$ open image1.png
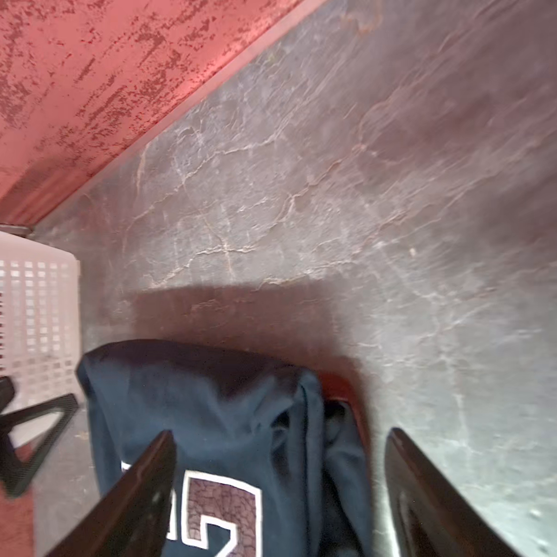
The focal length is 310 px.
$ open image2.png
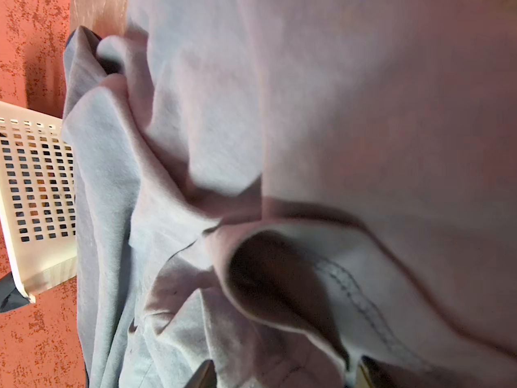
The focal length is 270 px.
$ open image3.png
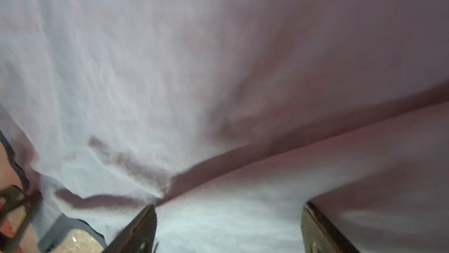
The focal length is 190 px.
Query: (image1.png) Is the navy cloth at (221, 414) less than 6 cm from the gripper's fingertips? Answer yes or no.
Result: no
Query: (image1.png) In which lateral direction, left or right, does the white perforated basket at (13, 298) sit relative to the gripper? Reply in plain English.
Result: The white perforated basket at (13, 298)? left.
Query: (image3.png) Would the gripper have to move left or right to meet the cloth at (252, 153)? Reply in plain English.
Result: Going by the photo, right.
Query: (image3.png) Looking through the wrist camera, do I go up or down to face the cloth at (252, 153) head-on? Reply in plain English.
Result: Nudge it up.
